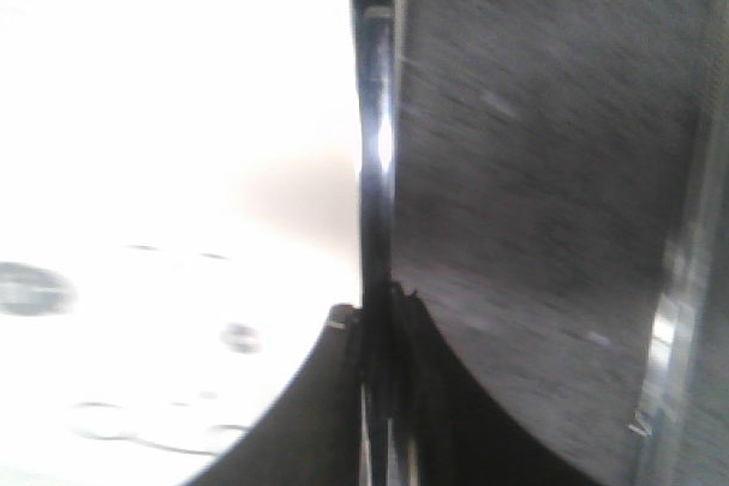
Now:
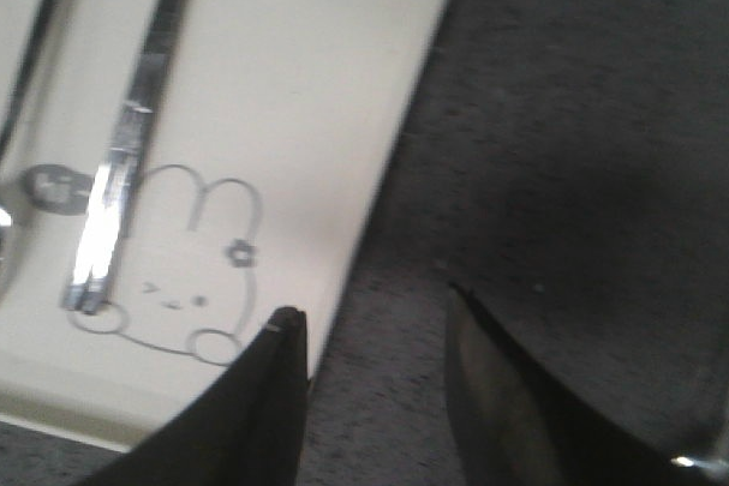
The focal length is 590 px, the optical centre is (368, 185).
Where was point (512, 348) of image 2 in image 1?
on the gripper
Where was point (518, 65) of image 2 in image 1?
[517, 71]
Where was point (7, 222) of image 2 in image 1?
out of view
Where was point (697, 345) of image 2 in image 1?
out of view
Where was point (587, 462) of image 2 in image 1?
on the gripper
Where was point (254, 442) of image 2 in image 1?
on the gripper
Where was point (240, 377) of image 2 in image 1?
on the gripper
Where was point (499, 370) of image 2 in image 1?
on the gripper
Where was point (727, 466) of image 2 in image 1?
out of view
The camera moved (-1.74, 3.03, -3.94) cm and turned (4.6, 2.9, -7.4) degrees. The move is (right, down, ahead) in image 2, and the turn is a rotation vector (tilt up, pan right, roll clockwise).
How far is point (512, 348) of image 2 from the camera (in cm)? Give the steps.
Match in image 1: it moves with the camera, so can't triangulate
Estimated depth ~ 9.3 cm
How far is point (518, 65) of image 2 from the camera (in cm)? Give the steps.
Match in image 1: (517, 71)
Lens distortion: small
Without the rotation = (517, 71) rotated by (-4.6, -2.9, 7.4) degrees = (494, 138)
Parallax in y = 138 - 65 = 73 px
Pixels from centre = 138 - 185 = -47 px
Depth = (focal length * move down - pixels from centre * move ahead) / parallax = (590 * 3.03 - (-47) * (-3.94)) / 73 = (1787.7 - 185.18) / 73 = 1602.52 / 73 = 22.0 cm
